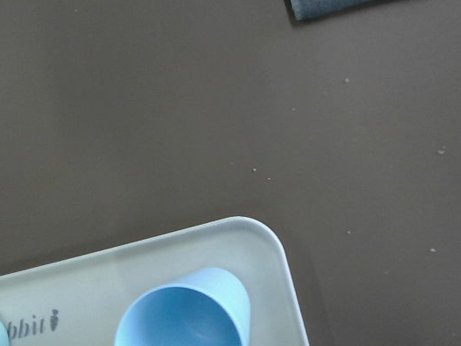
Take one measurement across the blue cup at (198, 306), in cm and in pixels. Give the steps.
Real size ≈ 8.6 cm
Opposite edges: (130, 306), (249, 306)
Size in the image = 249 − 130 = 119 px
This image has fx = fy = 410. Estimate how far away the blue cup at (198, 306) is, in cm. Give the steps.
Distance = focal length × real size / size in the image = 410 × 8.6 / 119 = 29.6 cm
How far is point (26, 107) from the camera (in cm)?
36.4
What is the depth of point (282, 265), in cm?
31.6
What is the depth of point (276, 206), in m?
0.321
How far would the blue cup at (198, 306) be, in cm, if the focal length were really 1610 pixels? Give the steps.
Distance = focal length × real size / size in the image = 1610 × 8.6 / 119 = 116.4 cm
